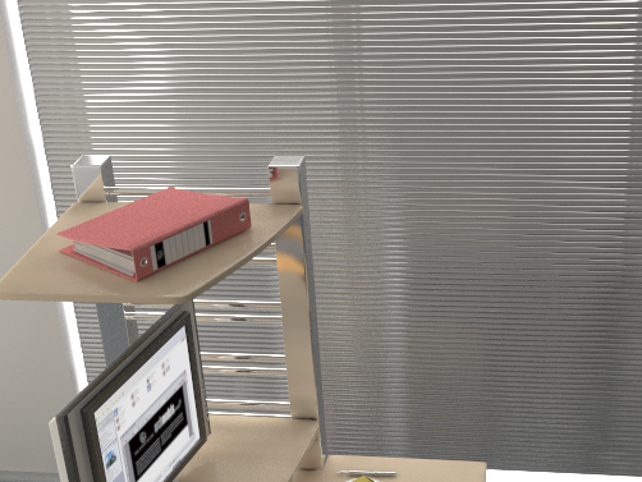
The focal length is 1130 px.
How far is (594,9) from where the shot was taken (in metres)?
3.21

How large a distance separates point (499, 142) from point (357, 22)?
554 millimetres

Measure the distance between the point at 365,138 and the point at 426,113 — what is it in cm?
21

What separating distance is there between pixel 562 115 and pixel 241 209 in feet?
4.27

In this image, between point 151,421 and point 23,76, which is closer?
point 151,421

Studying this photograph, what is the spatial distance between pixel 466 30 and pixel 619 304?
100 cm

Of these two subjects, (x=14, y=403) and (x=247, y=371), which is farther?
(x=14, y=403)

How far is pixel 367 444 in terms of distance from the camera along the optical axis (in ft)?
13.0

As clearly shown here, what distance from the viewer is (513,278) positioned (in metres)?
3.60

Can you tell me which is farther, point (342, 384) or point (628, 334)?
point (342, 384)

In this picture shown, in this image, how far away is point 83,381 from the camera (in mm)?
4099

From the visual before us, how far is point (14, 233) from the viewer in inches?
149

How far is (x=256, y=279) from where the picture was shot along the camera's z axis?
148 inches

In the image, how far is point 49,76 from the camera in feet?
11.8

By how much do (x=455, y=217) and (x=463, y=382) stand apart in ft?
1.98

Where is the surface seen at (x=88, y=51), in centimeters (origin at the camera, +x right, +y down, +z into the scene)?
(-71, -58, 354)

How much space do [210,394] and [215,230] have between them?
1695 mm

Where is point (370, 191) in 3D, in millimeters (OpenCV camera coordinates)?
(155, -155, 3559)

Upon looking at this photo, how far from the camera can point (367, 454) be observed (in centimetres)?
398

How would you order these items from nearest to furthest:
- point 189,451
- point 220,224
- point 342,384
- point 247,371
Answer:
point 220,224 → point 189,451 → point 247,371 → point 342,384

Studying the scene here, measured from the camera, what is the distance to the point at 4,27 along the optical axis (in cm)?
349

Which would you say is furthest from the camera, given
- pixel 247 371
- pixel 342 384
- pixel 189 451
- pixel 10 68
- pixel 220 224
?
pixel 342 384

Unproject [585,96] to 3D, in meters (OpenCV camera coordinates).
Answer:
(0.77, -0.42, 3.32)
